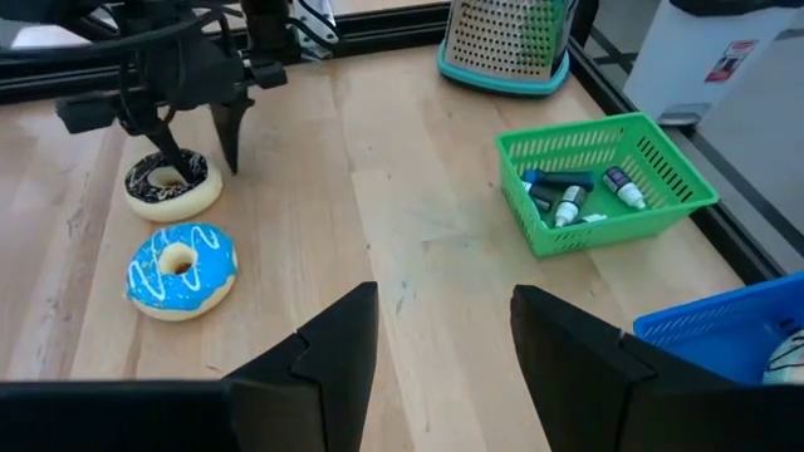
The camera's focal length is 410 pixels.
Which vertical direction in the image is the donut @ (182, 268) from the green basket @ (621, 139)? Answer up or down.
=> down
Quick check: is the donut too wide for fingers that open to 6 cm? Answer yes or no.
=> yes
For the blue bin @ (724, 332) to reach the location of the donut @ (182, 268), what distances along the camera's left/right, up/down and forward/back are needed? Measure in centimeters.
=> left by 42.3 / up by 4.7 / forward by 2.1
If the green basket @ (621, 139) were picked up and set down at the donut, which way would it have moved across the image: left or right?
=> left
